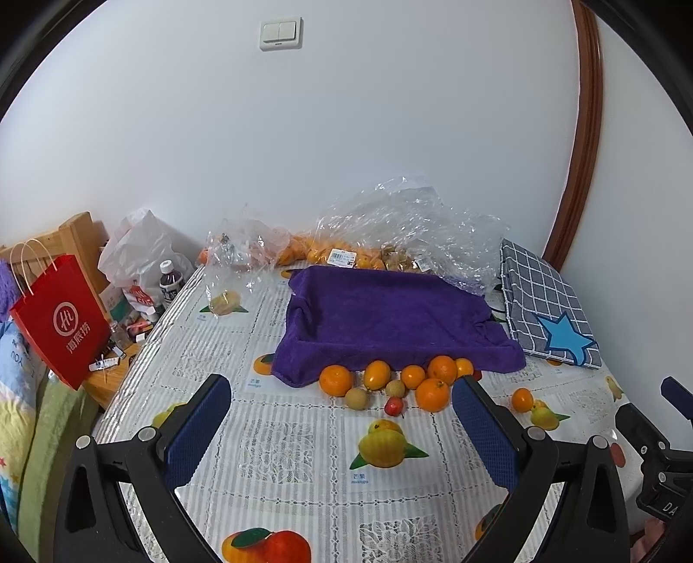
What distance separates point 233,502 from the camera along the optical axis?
0.621 ft

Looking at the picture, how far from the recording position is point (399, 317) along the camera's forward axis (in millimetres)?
446

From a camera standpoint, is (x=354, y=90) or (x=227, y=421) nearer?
(x=227, y=421)

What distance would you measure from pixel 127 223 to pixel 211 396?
78.5cm

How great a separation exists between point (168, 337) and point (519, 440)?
1.473 ft

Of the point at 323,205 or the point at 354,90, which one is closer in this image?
the point at 354,90

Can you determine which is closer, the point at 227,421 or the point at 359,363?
the point at 227,421

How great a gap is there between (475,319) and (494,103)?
0.51m

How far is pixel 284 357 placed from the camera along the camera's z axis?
1.096ft

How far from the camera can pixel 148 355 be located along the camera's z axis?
323 mm

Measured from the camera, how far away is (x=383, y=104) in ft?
1.49

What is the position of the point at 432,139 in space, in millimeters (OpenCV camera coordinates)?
(204, -364, 497)

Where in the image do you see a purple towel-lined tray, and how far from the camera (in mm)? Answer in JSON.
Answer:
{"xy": [390, 321], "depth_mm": 434}

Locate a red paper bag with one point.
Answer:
(61,321)

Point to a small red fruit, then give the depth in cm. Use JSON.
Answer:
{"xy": [393, 407], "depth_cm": 28.5}

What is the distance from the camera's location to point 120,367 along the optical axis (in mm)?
490

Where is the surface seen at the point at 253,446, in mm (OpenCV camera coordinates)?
(-96, 157, 245)

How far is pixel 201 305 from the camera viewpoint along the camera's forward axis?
1.406 feet

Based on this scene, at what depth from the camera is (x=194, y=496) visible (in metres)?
0.18

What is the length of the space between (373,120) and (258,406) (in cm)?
57.3
